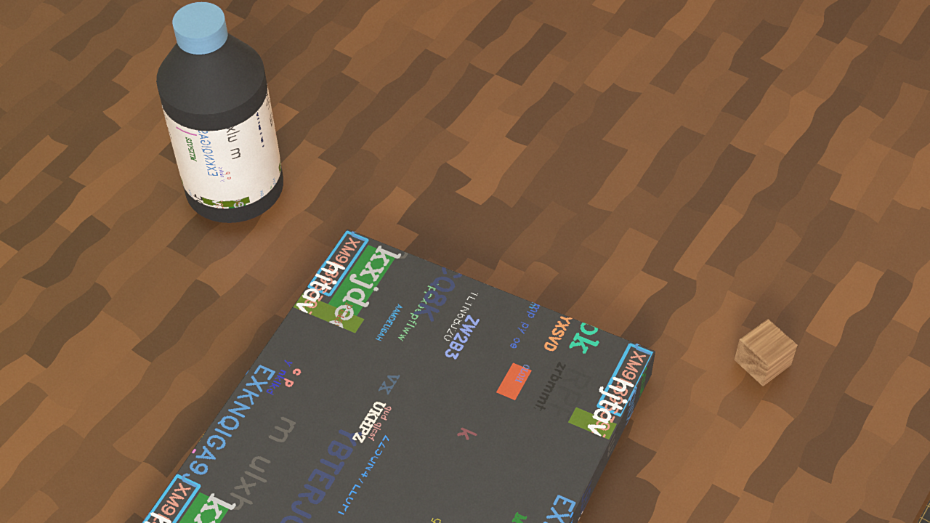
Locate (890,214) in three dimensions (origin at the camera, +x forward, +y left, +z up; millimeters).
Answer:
(933, -274, 30)

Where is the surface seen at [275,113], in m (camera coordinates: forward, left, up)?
(0.993, 0.130, 0.101)

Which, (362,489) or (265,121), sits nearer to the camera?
(362,489)

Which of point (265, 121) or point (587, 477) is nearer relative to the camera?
point (587, 477)

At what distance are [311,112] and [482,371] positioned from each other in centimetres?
25.7

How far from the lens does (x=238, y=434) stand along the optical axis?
81.0 cm

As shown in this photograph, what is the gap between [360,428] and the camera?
812mm

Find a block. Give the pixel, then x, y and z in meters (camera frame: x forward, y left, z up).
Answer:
[765,352], at (0.842, -0.175, -0.053)

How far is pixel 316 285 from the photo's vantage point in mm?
872

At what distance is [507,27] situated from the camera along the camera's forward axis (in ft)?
3.416

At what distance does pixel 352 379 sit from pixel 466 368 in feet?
0.217

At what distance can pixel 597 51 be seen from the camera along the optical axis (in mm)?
1025

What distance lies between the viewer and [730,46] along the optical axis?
3.368ft

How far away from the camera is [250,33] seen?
1.040 m

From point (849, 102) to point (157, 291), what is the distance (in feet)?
1.581

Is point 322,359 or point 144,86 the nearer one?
point 322,359

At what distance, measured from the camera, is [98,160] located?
96.9 cm

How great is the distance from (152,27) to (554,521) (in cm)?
49.2
